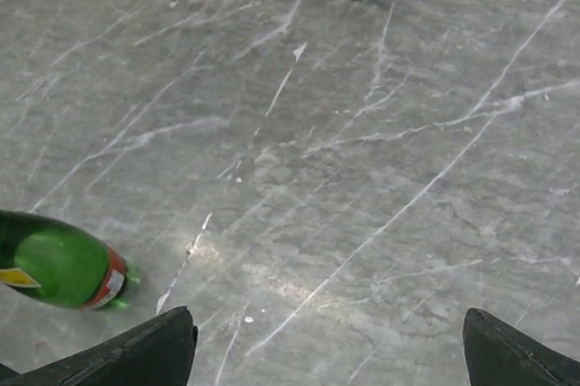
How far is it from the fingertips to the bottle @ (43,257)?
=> About 30 centimetres
